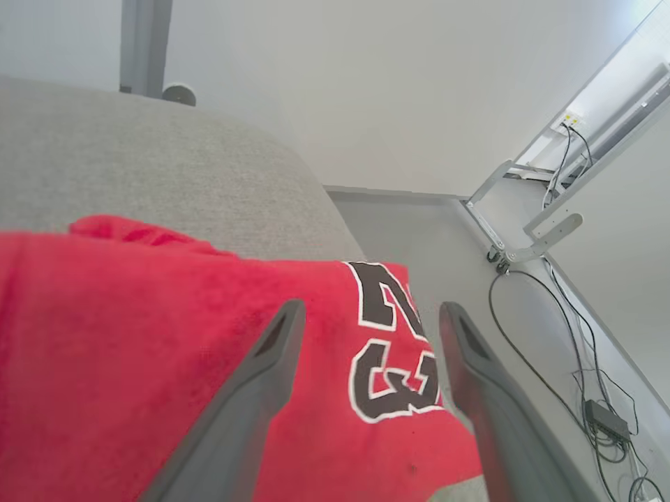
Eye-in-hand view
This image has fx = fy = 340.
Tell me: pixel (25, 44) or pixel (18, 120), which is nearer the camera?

Pixel (18, 120).

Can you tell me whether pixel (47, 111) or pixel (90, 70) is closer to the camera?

Pixel (47, 111).

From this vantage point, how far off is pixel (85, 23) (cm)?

34.6 cm.

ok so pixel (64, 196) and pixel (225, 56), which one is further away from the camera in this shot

Pixel (225, 56).

